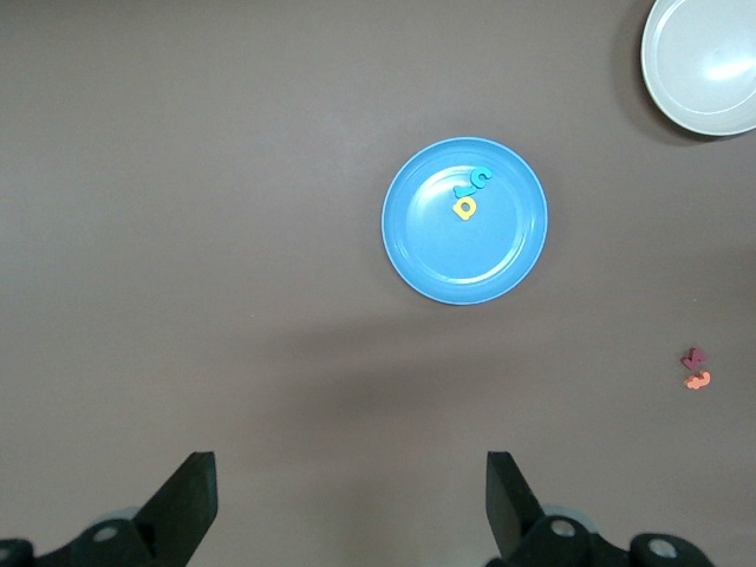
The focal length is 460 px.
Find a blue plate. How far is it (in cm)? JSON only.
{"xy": [466, 213], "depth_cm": 55.3}
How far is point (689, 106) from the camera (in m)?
0.540
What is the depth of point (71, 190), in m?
0.557
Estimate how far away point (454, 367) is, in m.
0.590
